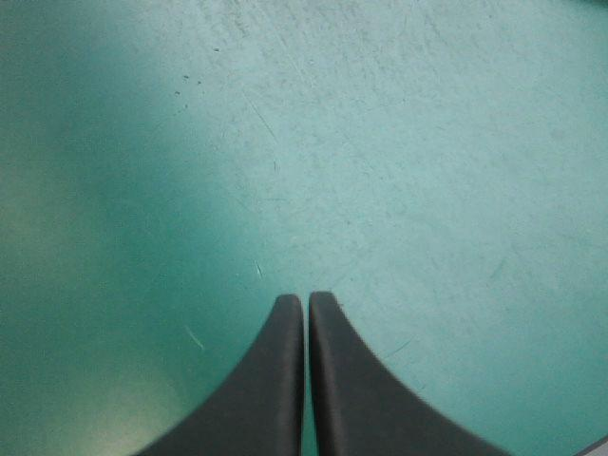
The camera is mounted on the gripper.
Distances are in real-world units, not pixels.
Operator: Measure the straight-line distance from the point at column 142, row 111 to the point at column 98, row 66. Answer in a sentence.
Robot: The distance separating the point at column 142, row 111 and the point at column 98, row 66 is roughly 1.9 in.
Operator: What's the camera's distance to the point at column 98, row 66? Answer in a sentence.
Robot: From the lens, the point at column 98, row 66 is about 13.0 in away.
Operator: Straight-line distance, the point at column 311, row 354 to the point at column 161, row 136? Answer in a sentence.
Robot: From the point at column 311, row 354 to the point at column 161, row 136 it is 9.5 in.
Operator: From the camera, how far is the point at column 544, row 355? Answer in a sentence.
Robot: The distance from the camera to the point at column 544, row 355 is 10.4 in.
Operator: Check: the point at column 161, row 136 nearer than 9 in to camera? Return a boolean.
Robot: False
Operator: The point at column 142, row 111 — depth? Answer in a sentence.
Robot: The estimated depth of the point at column 142, row 111 from the camera is 12.5 in.
